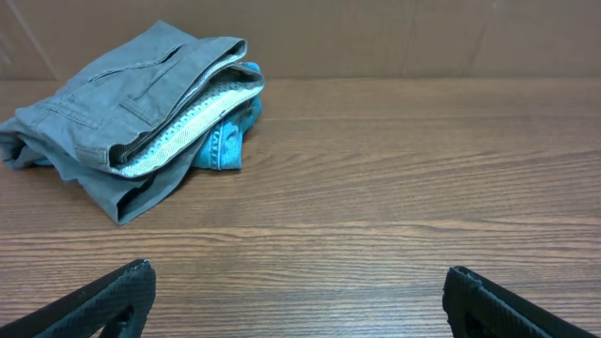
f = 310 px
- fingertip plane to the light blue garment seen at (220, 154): 0.262 m
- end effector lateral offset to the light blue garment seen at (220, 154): left: 0.097 m
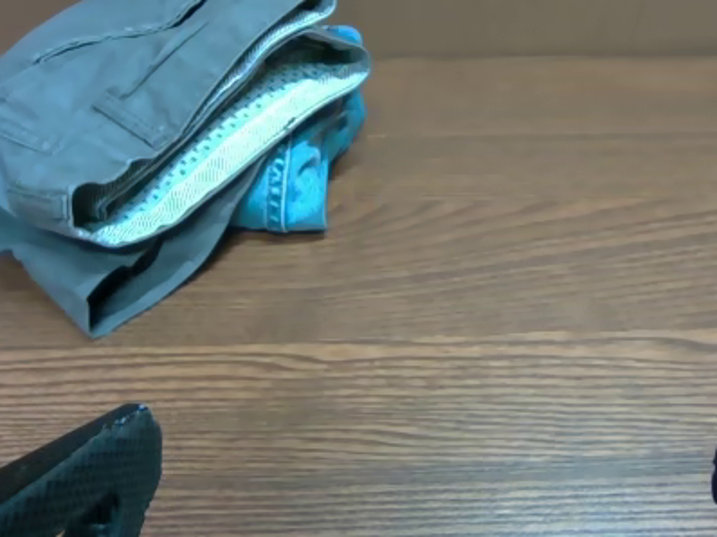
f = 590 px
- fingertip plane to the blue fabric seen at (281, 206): 0.260 m
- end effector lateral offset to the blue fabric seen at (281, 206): left: 0.099 m
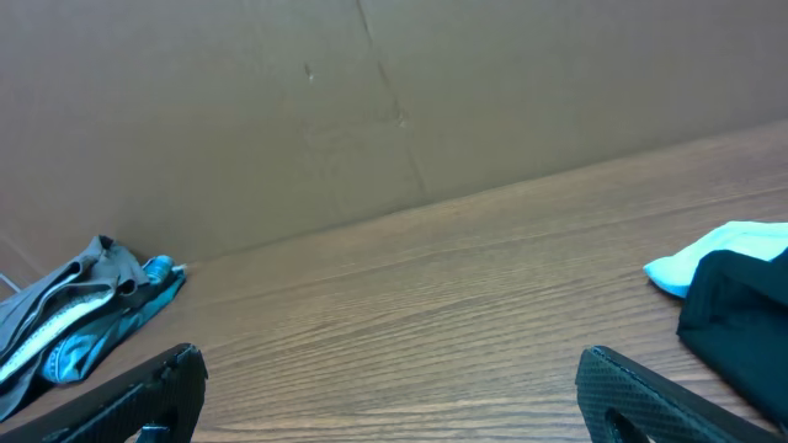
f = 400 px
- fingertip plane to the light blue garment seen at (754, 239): 0.221 m
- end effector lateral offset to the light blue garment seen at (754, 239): right: 0.299 m
